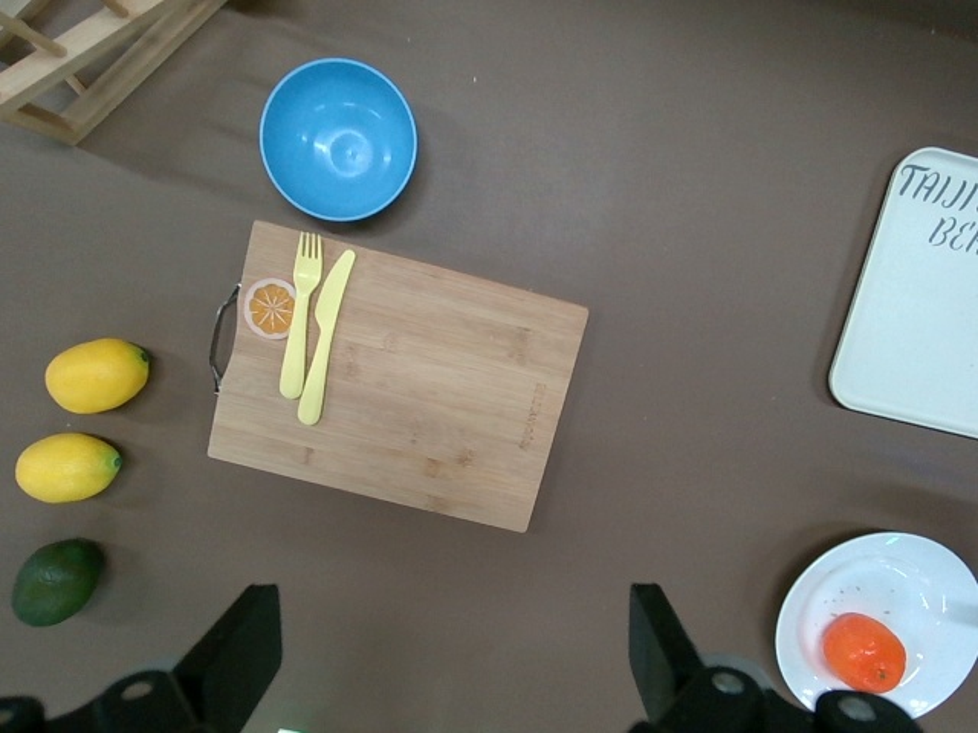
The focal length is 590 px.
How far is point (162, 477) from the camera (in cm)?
60.1
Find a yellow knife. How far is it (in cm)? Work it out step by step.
Pixel: (333, 286)
Edge pixels: (304, 423), (341, 255)
Size in pixels = sqrt((341 - 304)^2 + (423 - 255)^2) = 172 px
Real size: about 16.8 cm
Distance = focal length * real size / size in pixels = 590 * 16.8 / 172 = 57.6 cm
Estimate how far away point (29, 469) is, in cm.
53.9
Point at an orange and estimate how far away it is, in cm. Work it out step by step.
Pixel: (864, 652)
Edge pixels: (839, 678), (887, 629)
Size in pixels = sqrt((887 - 839)^2 + (678 - 629)^2) = 69 px
Real size: about 7.2 cm
Distance = focal length * real size / size in pixels = 590 * 7.2 / 69 = 61.6 cm
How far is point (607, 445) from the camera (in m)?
0.612
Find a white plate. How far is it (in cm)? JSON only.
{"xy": [897, 579], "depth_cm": 64.5}
